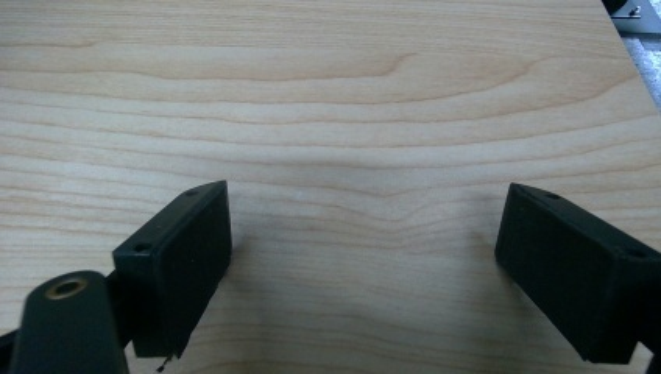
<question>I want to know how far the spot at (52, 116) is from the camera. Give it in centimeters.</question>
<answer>12.9</answer>
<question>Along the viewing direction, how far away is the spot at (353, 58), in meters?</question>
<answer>0.142</answer>
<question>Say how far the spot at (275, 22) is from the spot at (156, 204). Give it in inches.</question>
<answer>3.7</answer>
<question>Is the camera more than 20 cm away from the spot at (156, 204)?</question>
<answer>Nope.</answer>
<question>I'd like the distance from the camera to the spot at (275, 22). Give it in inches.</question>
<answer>6.0</answer>
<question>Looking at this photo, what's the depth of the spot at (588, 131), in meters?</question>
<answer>0.130</answer>
